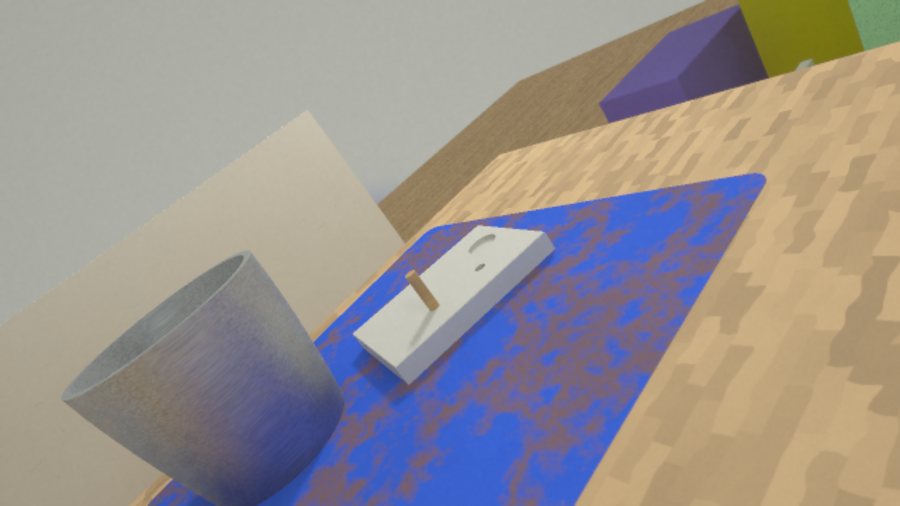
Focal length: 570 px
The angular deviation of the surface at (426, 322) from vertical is 90 degrees.
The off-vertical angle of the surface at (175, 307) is 3 degrees.
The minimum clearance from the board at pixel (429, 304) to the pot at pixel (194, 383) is 0.03 metres.
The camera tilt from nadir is 71 degrees.
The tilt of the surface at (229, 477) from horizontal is 81 degrees.
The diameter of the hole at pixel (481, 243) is 0.02 metres.
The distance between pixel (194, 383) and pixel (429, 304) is 0.14 metres.
